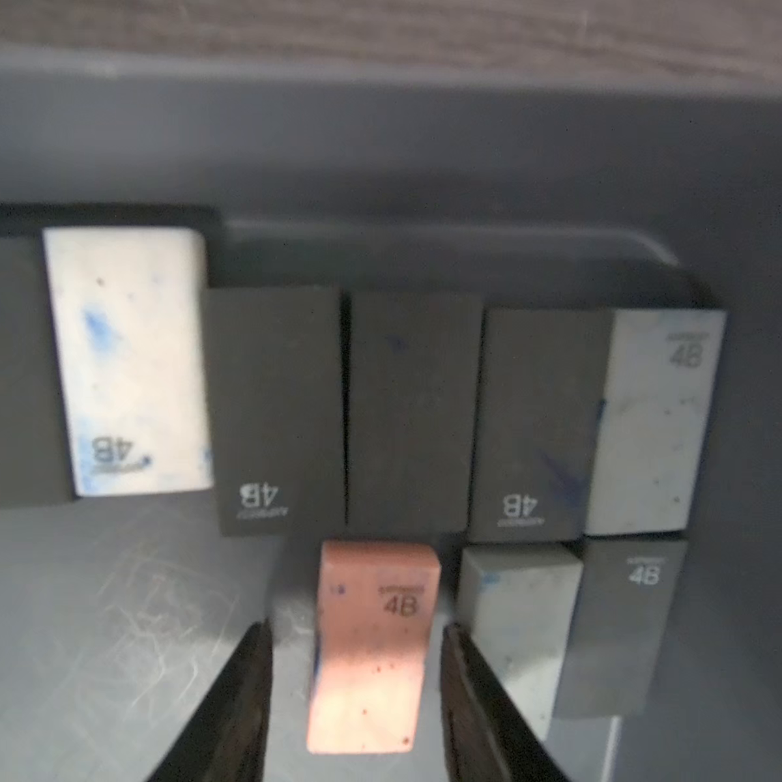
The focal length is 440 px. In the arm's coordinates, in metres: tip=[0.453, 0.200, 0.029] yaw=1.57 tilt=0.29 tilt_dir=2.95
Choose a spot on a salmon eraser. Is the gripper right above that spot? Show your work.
Salmon eraser: pixel (380, 579)
Where the gripper would land: (370, 643)
Offset right in the picture: about 0.002 m
Offset up in the picture: about 0.017 m
Picture right, in the arm's axes = (cos(yaw), sin(yaw)) = (cos(1.57), sin(1.57)) = (0.001, 1.000)
Picture up, in the arm's axes = (-sin(yaw), cos(yaw)) = (-1.000, 0.001)
Move = offset right * picture right + offset up * picture up = 0.002 * (0.001, 1.000) + 0.017 * (-1.000, 0.001) = (-0.017, 0.002) m
New position = tip + move = (0.453, 0.200) + (-0.017, 0.002) = (0.436, 0.202) m
Length of the move = sqrt((-0.017)^2 + 0.002^2) = 0.017 m
Lined up (within 0.02 m)? 0.017 < 0.02, so yes
